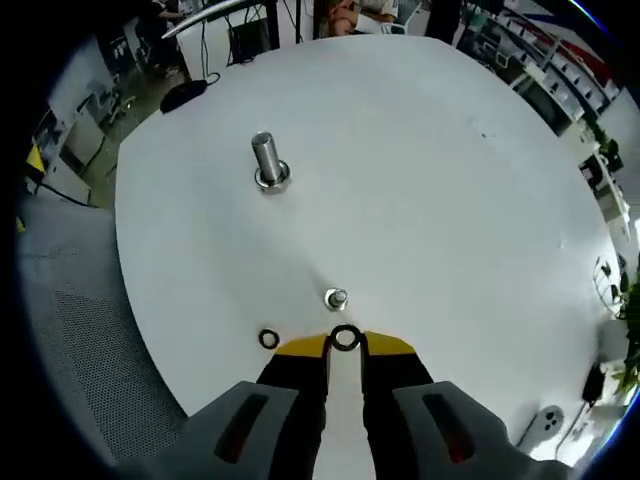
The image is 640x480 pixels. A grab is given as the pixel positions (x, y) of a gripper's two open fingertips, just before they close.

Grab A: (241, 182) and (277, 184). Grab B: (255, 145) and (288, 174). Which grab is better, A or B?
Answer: B

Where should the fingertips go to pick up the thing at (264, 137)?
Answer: [[252, 177], [288, 149]]

